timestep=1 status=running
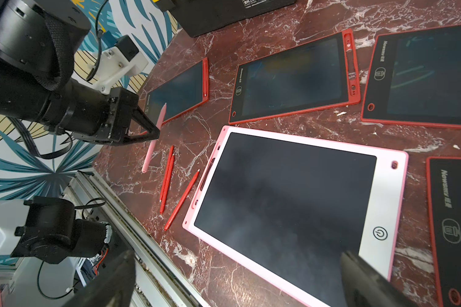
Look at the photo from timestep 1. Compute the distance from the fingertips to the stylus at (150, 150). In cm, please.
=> 38.7
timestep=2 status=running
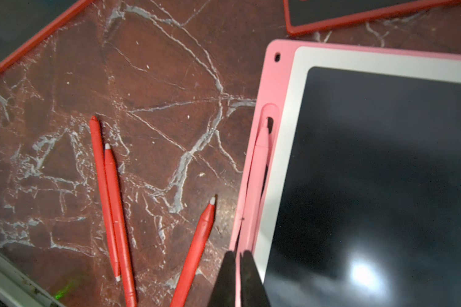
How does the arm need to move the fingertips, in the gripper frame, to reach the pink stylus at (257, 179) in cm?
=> 1.1 right; 1.9 up; 3.3 forward
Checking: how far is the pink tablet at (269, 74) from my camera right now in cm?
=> 11.4
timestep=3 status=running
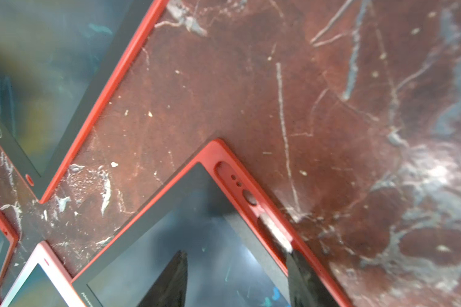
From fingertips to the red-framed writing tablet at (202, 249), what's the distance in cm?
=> 3.2
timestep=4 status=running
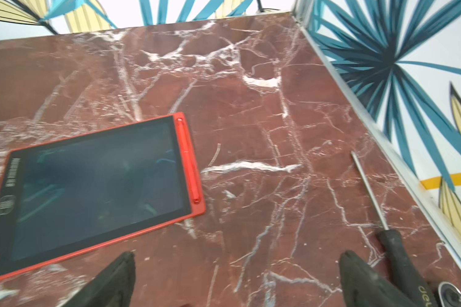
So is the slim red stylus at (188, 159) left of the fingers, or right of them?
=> left
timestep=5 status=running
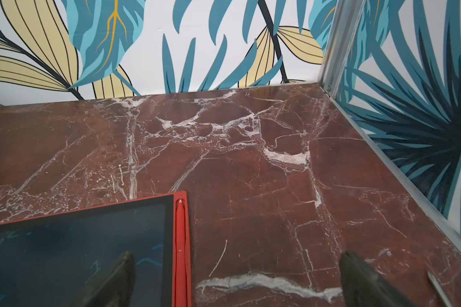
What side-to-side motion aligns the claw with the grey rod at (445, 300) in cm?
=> 17.3 right
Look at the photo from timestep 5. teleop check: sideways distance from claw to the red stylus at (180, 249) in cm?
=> 5.6 left
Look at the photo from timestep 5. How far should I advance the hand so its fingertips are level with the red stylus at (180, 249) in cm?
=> 7.4
